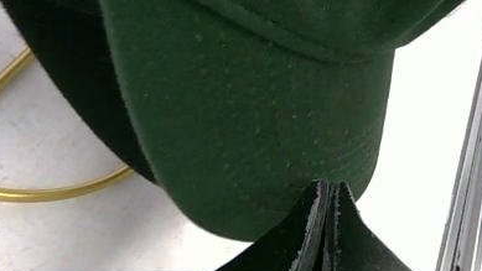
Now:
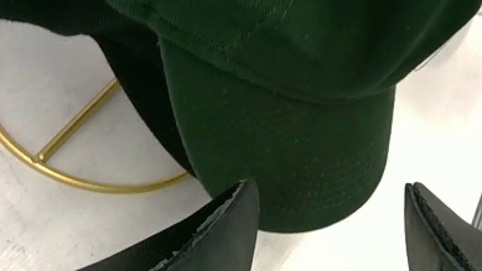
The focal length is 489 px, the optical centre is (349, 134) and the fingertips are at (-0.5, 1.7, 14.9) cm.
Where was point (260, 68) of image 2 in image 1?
[255, 1]
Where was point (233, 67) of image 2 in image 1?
out of view
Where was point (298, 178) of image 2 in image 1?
[294, 168]
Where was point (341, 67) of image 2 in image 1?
[370, 3]
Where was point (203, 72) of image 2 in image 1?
[166, 3]
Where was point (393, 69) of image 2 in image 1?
[434, 8]
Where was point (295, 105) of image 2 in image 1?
[298, 63]
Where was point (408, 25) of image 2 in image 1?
out of view
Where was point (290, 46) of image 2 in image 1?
out of view
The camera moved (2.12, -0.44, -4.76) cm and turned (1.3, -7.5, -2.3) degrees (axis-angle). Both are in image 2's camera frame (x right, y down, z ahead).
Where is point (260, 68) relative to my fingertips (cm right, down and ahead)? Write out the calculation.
Match in image 1: (255, 1)
Lens distortion: small
With the camera's turn undone = (255, 1) rotated by (-1.3, 7.5, 2.3) degrees = (325, 13)
Disparity in x = 325 - 260 = 65 px
Pixels from centre = 325 - 349 = -24 px
Depth = (focal length * move right - pixels from centre * move ahead) / disparity = (489 * 2.12 - (-24) * (-4.76)) / 65 = (1036.68 - 114.24) / 65 = 922.44 / 65 = 14.2 cm
Right of the camera = (x - centre x) * depth / focal length = (260 - 349) * 14.2 / 489 = -2.6 cm
Down from the camera = (y - centre y) * depth / focal length = (68 - 134) * 14.2 / 489 = -1.9 cm
Offset = (right, down, depth) - fingertips = (-2.6, -1.9, 14.2) - (-0.5, 1.7, 14.9) = (-2.1, -3.6, -0.7) cm
Would the fingertips close on that exact spot? no
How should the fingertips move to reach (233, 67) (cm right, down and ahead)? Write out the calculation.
Match in image 1: out of view, so can't triangulate
Depth by eye ~ 13.2 cm
Right of the camera = (x - centre x) * depth / focal length = (233 - 349) * 13.2 / 489 = -3.1 cm
Down from the camera = (y - centre y) * depth / focal length = (67 - 134) * 13.2 / 489 = -1.8 cm
Offset = (right, down, depth) - fingertips = (-3.1, -1.8, 13.2) - (-0.5, 1.7, 14.9) = (-2.6, -3.5, -1.7) cm
Would the fingertips close on that exact spot? no
